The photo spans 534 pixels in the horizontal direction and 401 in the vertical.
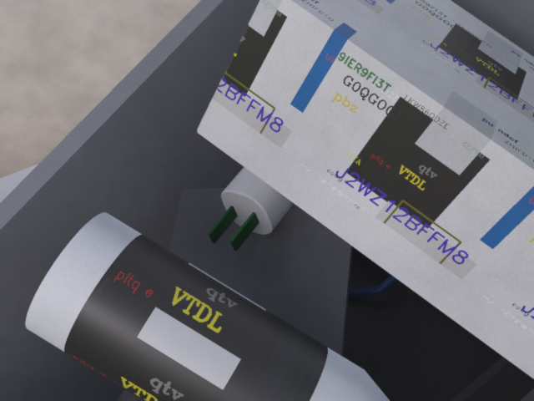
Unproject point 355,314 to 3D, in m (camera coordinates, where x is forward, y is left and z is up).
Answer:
(0.330, -0.045, -0.059)

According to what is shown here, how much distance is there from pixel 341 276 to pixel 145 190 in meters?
0.116

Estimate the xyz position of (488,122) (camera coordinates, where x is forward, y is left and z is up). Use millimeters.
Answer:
(203, -70, 25)

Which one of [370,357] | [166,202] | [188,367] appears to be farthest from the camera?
[166,202]

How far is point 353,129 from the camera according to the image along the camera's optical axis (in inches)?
8.38

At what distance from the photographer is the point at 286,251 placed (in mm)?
286

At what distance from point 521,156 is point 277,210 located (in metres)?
0.116

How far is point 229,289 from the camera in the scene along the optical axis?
0.720ft

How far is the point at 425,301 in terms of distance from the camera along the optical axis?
12.90 inches

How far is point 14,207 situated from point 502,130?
0.632ft

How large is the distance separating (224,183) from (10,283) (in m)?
0.146

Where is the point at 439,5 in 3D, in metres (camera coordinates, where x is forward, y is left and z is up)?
(0.263, -0.071, 0.080)

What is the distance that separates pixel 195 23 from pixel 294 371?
18.1cm

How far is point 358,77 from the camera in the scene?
8.02 inches

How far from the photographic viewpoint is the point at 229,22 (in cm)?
32.7

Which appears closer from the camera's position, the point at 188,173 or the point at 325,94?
the point at 325,94

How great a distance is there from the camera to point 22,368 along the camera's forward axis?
12.11 inches

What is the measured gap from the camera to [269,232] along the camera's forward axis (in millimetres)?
288

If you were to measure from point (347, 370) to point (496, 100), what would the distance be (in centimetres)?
10.4

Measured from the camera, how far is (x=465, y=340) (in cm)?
30.3

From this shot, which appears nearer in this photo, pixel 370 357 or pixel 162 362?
pixel 162 362

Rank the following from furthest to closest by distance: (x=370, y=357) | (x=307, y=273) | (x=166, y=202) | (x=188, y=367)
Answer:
(x=166, y=202) > (x=370, y=357) > (x=307, y=273) > (x=188, y=367)

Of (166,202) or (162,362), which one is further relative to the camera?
(166,202)
